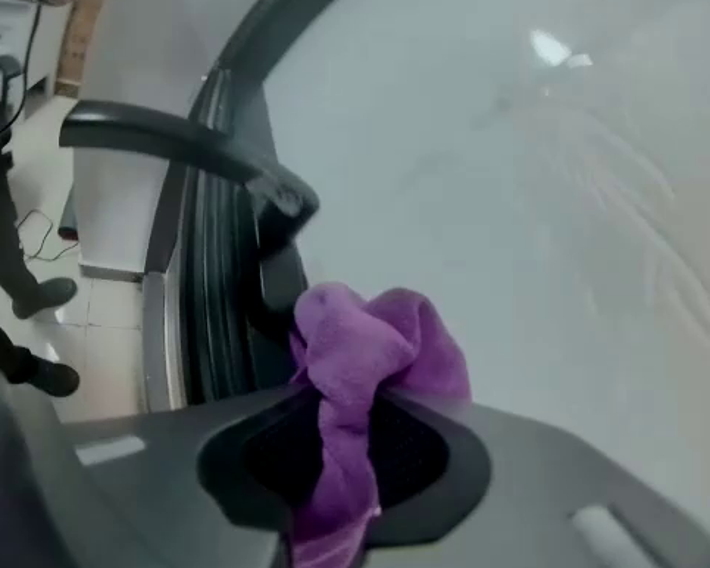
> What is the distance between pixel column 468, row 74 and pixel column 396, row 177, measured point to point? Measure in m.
approximately 0.107 m
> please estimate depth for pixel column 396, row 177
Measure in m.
approximately 0.154 m
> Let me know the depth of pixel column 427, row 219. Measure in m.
approximately 0.140 m
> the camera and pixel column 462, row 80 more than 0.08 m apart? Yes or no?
yes
